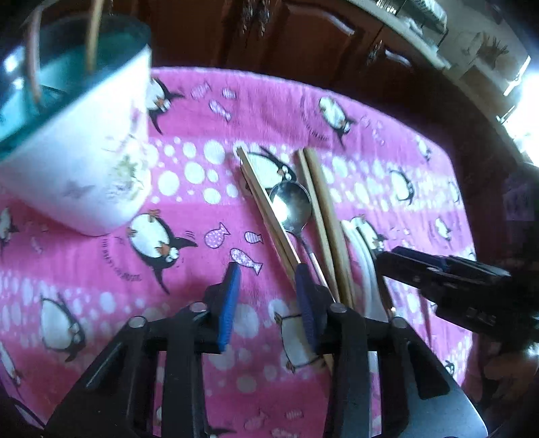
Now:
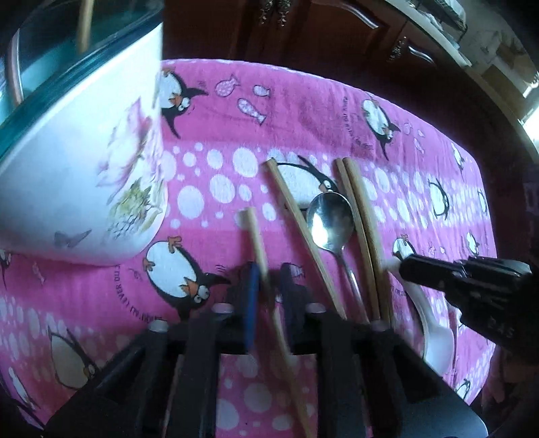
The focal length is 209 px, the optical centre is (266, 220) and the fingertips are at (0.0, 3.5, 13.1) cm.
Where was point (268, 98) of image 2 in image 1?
[235, 99]
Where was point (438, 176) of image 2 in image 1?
[401, 165]
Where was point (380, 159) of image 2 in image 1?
[337, 149]
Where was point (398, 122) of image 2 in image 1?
[355, 115]
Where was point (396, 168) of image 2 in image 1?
[354, 156]
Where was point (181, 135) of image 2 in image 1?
[162, 131]
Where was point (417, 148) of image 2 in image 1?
[376, 139]
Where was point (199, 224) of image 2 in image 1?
[174, 199]
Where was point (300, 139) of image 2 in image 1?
[262, 133]
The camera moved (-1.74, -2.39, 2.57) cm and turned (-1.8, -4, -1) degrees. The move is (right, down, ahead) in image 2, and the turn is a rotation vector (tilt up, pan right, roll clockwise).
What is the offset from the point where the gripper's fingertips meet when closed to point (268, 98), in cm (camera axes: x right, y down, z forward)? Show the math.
Match in image 1: (235, 99)
Lens distortion: too large to triangulate
Depth by eye ≈ 14.2 cm
Right of the camera ≈ 0.2 cm
Down from the camera ≈ -9.5 cm
From the fingertips = (right, down, depth) - fingertips = (0.2, -9.5, 14.2) - (0.0, 3.5, 13.1) = (0.2, -13.0, 1.1) cm
Is that point where the fingertips would close? no
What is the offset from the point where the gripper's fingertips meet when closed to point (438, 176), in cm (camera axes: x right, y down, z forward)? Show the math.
Match in image 1: (401, 165)
Lens distortion: significant, but it mostly cancels in the depth
Corrected for the turn = (401, 165) rotated by (1.8, 4, 1) degrees = (425, 158)
Shift in y = 158 - 176 = -18 px
Pixels from centre = 158 - 220 = -62 px
Depth = (focal length × move down - pixels from centre × move ahead) / shift = (209 × (-2.39) - (-62) × 2.57) / (-18) = (-499.51 - (-159.34)) / (-18) = -340.17 / (-18) = 18.9 cm
Right of the camera ≈ 21.4 cm
Down from the camera ≈ -5.5 cm
From the fingertips = (right, down, depth) - fingertips = (21.4, -5.5, 18.9) - (0.0, 3.5, 13.1) = (21.4, -9.0, 5.8) cm
Is that point where the fingertips would close? no
